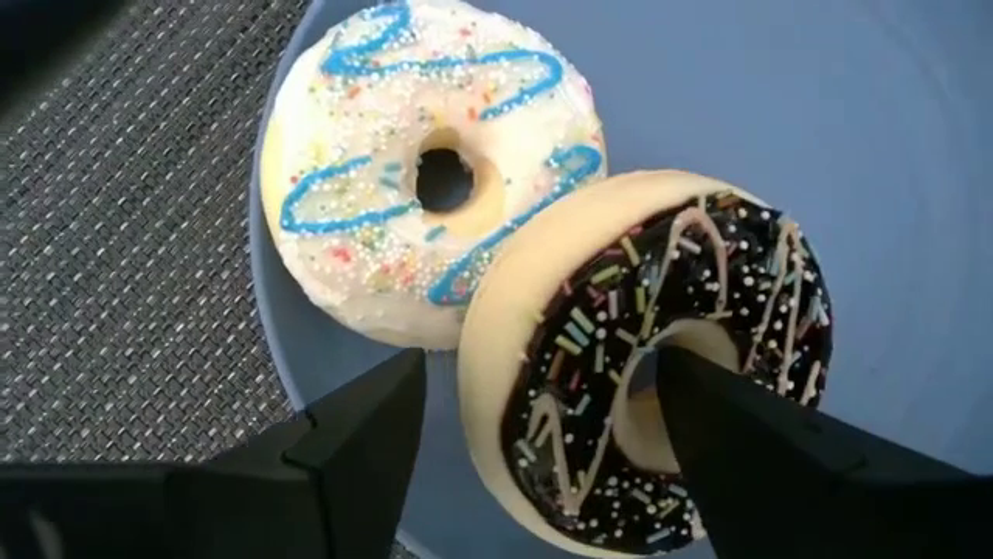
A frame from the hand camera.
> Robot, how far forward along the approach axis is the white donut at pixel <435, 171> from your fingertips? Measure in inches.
1.1 inches.
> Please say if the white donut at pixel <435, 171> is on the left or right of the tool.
Left.
